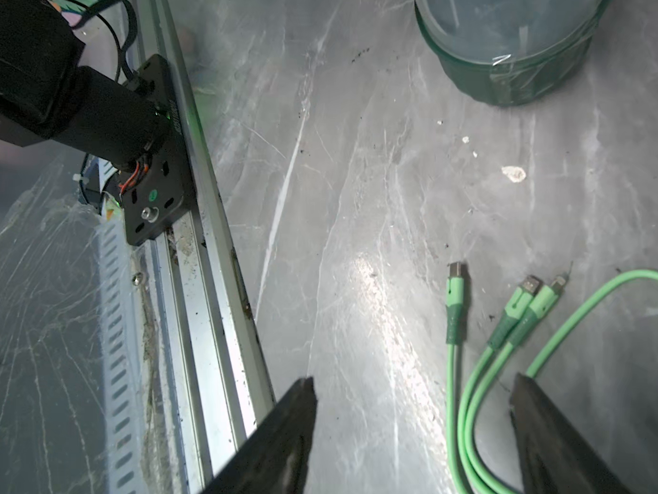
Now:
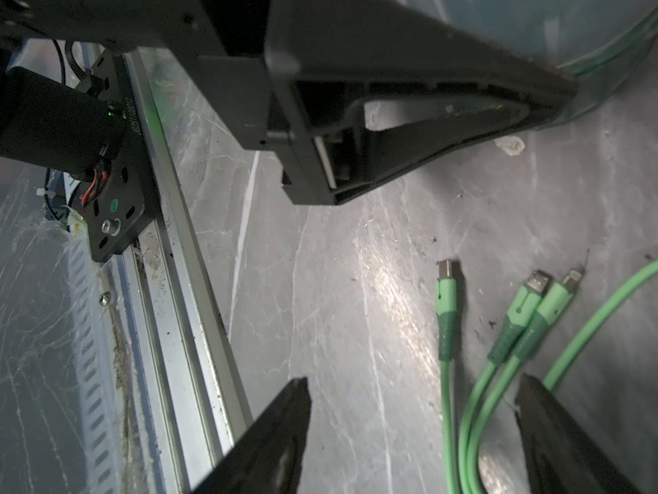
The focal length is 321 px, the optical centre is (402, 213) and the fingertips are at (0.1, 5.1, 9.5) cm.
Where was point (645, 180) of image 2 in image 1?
[618, 210]
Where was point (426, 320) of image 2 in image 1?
[436, 311]
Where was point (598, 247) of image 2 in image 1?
[580, 259]
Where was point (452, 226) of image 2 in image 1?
[462, 236]
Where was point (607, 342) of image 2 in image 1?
[583, 335]
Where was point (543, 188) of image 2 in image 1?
[539, 211]
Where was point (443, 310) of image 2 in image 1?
[452, 302]
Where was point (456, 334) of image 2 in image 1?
[461, 323]
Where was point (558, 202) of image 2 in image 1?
[550, 222]
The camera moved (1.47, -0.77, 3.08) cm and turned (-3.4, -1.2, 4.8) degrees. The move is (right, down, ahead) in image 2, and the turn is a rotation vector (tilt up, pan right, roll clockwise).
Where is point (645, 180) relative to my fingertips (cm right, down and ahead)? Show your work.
Same point in image 1: (618, 210)
Lens distortion: small
Without the rotation = (618, 210) rotated by (3.4, 1.2, -4.8) degrees = (627, 172)
Disparity in x = 627 − 645 = -18 px
Pixels from centre = 627 − 402 = 225 px
Depth = (focal length × move right − pixels from centre × move ahead) / disparity = (321 × 1.47 − 225 × 3.08) / (-18) = (471.87 − 693) / (-18) = -221.13 / (-18) = 12.3 cm
Right of the camera = (x − centre x) × depth / focal length = (645 − 402) × 12.3 / 321 = 9.3 cm
Down from the camera = (y − centre y) × depth / focal length = (180 − 213) × 12.3 / 321 = -1.3 cm
From the fingertips = (right, down, depth) − fingertips = (9.3, -1.3, 12.3) − (0.1, 5.1, 9.5) = (9.2, -6.4, 2.8) cm
Between the fingers? no
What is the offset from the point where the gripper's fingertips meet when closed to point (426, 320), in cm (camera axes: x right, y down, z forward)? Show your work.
Same point in image 1: (436, 311)
Lens distortion: small
Without the rotation = (436, 311) rotated by (3.4, 1.2, -4.8) degrees = (449, 287)
Disparity in y = 287 − 320 = -33 px
Pixels from centre = 287 − 213 = 74 px
Depth = (focal length × move down − pixels from centre × move ahead) / disparity = (321 × (-0.77) − 74 × 3.08) / (-33) = (-247.17 − 227.92) / (-33) = -475.09 / (-33) = 14.4 cm
Right of the camera ≈ 1.1 cm
Down from the camera ≈ 4.5 cm
From the fingertips = (right, down, depth) − fingertips = (1.1, 4.5, 14.4) − (0.1, 5.1, 9.5) = (1.0, -0.6, 4.9) cm
Between the fingers? no
